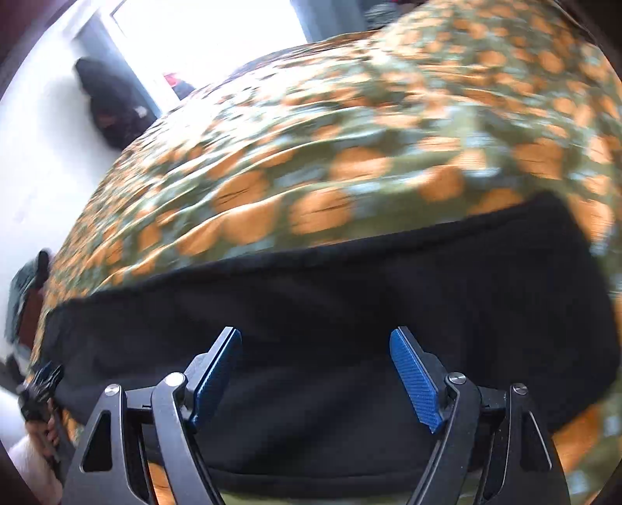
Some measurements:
In the real scene, the pants at (331, 295) and pixel (316, 273) are separated by 1.6 centimeters, point to point.
In this photo, of pixel (190, 380) and pixel (269, 313), the one closer to the camera is pixel (190, 380).
From the viewpoint of this photo, the pants at (331, 295) is 12.7 centimeters away.
The straight-line distance between pixel (268, 264) and pixel (412, 359) is 10.2 centimeters.
The distance between the lens and pixel (268, 264) is 14.9 centimeters.
The camera is separated from pixel (412, 359) by 8.1 centimeters.
distance from pixel (196, 226) to pixel (269, 313) is roughly 13.1 centimeters
Of pixel (196, 226) and pixel (313, 390), the camera is closer to pixel (313, 390).
